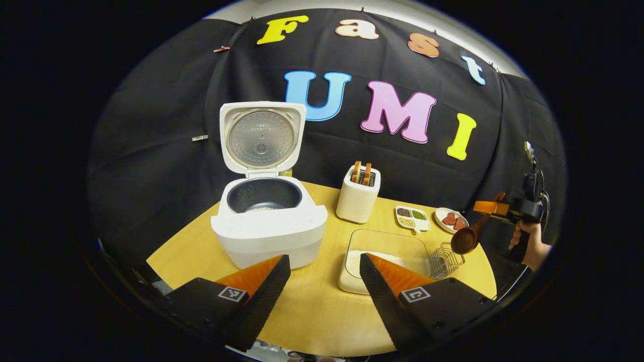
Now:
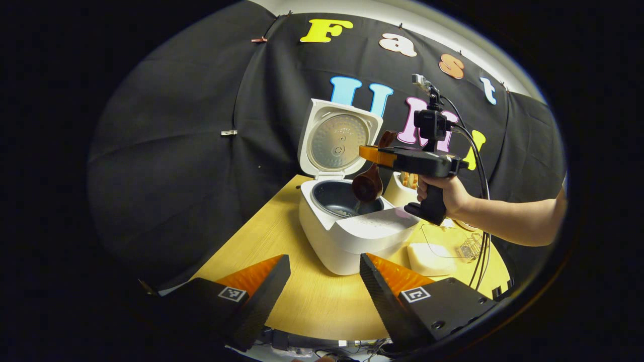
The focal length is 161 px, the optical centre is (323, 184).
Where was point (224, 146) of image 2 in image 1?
[196, 150]
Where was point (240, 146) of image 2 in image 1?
[212, 149]
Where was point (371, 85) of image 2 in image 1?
[326, 75]
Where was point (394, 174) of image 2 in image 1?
[350, 169]
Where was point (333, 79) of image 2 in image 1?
[287, 75]
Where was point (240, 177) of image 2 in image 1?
[214, 177]
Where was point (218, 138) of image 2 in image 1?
[190, 144]
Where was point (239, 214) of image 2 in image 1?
hidden
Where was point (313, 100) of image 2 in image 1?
[223, 105]
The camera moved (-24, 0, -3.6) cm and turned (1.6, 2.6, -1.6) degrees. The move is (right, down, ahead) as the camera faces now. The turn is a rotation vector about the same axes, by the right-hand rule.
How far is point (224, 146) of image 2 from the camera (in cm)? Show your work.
In image 1: (196, 150)
Lens distortion: too large to triangulate
Estimated depth ≈ 71.5 cm
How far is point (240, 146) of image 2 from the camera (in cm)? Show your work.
In image 1: (212, 149)
Lens distortion: too large to triangulate
Estimated depth ≈ 78.4 cm
